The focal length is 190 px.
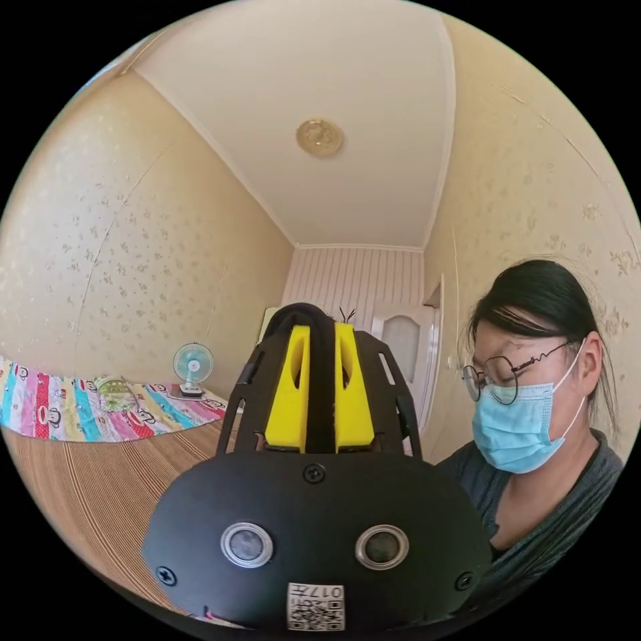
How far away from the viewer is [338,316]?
2.637 meters
